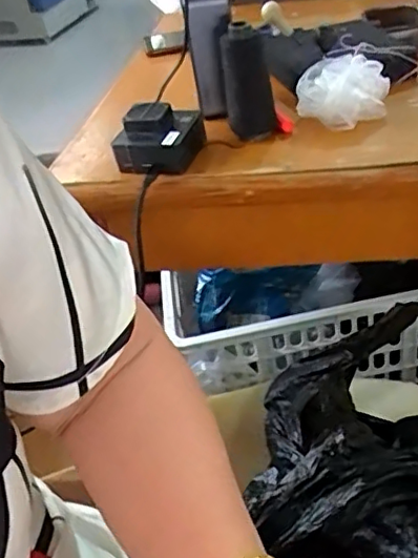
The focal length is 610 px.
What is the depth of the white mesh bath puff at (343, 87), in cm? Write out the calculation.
Opposite edges: (295, 89), (390, 89)
True size ≈ 10.0 cm
Apparent size = 390 - 295 = 95 px
Depth = focal length × true size / apparent size = 610 × 10.0 / 95 = 64.2 cm
